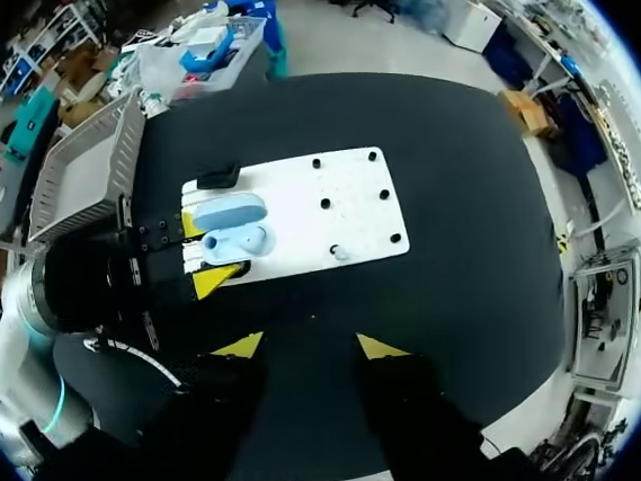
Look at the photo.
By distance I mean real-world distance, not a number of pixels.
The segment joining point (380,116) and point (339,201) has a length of 17.9 cm.
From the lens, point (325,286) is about 29.2 cm away.
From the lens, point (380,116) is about 35.0 cm away.
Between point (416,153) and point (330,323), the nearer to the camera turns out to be point (330,323).
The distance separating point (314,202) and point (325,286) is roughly 10.9 cm.
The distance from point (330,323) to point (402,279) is 11.0 cm.
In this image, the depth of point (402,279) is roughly 29.7 cm.
